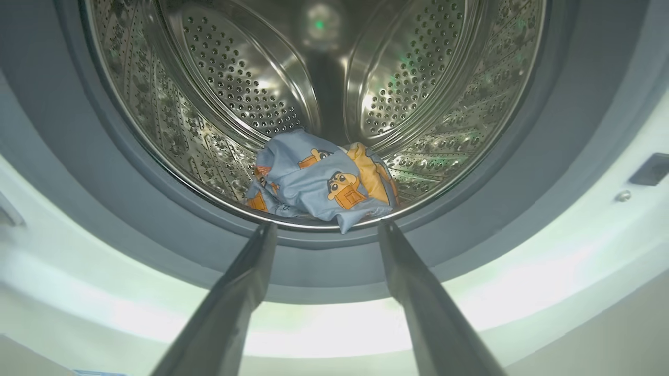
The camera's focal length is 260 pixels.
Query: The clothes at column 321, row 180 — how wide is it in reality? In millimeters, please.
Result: about 91 mm
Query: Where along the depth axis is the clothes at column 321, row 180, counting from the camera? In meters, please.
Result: about 0.282 m
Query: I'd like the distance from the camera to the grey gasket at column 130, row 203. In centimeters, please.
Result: about 15.6 cm
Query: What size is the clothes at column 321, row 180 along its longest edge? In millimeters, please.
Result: about 168 mm
